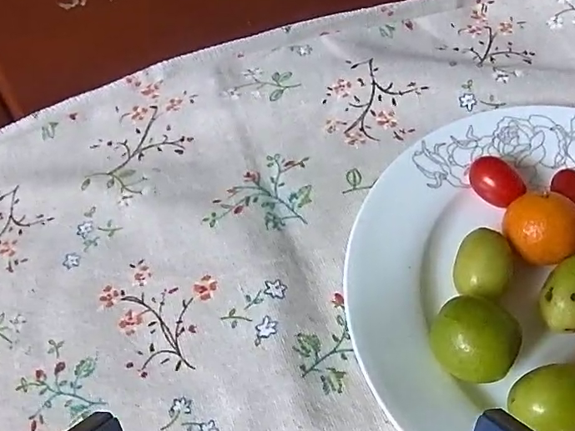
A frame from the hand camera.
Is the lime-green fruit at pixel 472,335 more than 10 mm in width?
yes
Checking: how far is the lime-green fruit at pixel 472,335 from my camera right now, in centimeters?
20.8 cm, roughly.
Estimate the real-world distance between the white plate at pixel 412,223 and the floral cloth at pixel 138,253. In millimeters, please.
Around 125 mm, point to point.
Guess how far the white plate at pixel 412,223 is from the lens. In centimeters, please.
It's 26.1 cm away.
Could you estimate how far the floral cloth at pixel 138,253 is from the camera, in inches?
The camera is 11.1 in from the floral cloth at pixel 138,253.
